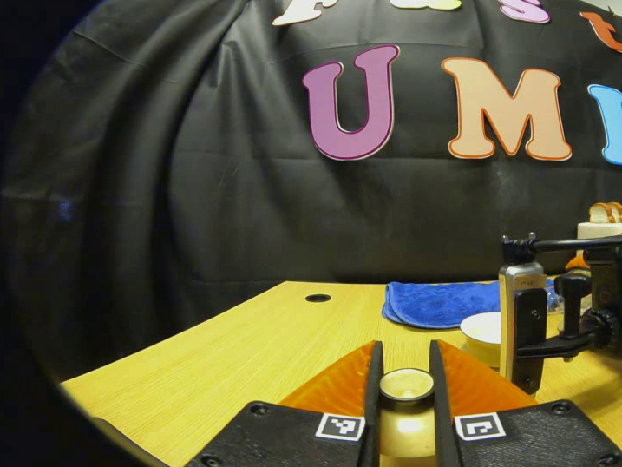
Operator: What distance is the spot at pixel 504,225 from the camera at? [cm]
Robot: 52.0
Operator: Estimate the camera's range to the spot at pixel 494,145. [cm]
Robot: 49.5
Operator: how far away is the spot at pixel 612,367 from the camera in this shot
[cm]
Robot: 11.6
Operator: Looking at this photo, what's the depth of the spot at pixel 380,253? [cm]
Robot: 64.8
